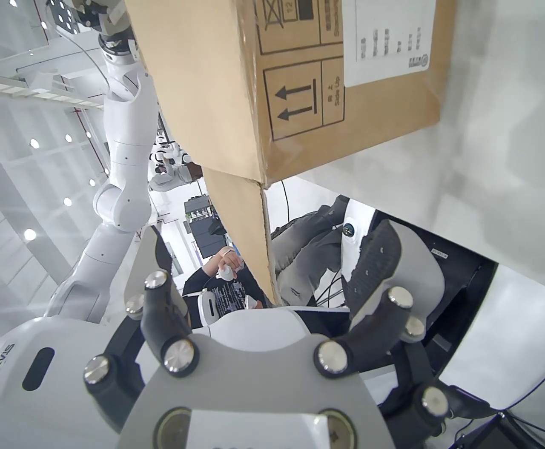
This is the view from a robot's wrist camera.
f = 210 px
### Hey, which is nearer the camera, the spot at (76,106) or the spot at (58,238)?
Comparing the spot at (76,106) with the spot at (58,238), the nearer to the camera is the spot at (58,238).

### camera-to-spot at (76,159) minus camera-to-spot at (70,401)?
The front-to-back separation from the spot at (70,401) back to the spot at (76,159) is 499.9 centimetres.

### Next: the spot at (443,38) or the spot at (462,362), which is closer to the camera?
Of the spot at (443,38) and the spot at (462,362), the lower depth value goes to the spot at (443,38).

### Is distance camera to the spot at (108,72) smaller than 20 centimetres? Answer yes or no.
no

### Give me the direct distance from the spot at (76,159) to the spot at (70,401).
Straight-line distance, the spot at (76,159) to the spot at (70,401): 719.6 centimetres.

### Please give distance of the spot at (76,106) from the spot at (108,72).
distance from the spot at (76,106) to the spot at (108,72) is roughly 780.0 centimetres

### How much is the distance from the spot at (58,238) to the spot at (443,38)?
The 3D distance between the spot at (58,238) and the spot at (443,38) comes to 608.0 centimetres.

